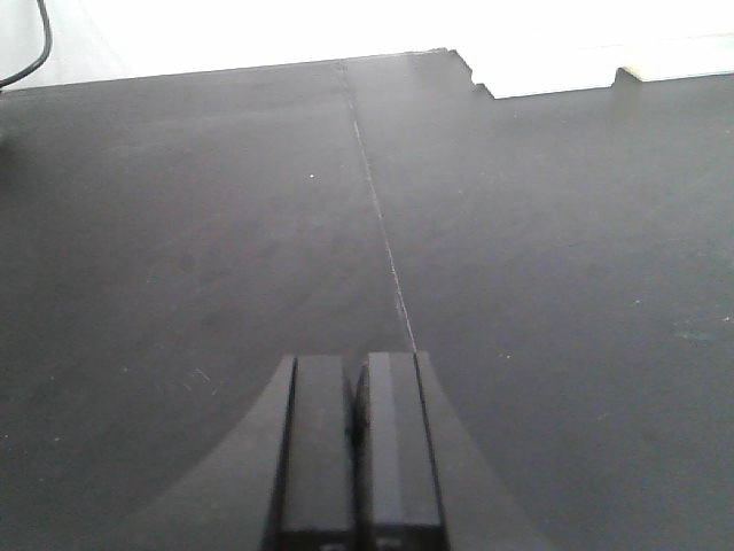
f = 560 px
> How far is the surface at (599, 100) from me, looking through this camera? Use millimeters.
583 mm.
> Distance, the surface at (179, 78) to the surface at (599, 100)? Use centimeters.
50.9 cm.
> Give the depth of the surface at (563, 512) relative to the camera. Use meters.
0.235 m.
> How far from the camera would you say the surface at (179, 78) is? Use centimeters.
74.3 cm.
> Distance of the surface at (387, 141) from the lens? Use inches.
21.4 in.
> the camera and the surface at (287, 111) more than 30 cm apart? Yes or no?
Yes.
